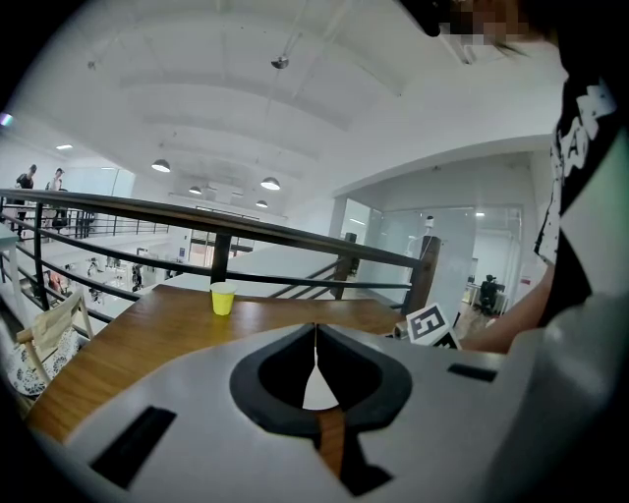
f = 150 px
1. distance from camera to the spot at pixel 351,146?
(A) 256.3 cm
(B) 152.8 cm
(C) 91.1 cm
A
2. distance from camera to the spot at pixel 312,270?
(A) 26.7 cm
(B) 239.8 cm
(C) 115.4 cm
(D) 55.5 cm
B
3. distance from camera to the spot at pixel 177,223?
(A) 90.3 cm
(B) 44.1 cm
B
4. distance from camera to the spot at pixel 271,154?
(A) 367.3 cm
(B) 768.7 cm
A
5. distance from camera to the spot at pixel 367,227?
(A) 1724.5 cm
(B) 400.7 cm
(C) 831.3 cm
B
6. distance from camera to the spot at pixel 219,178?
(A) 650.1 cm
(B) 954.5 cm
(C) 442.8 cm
C
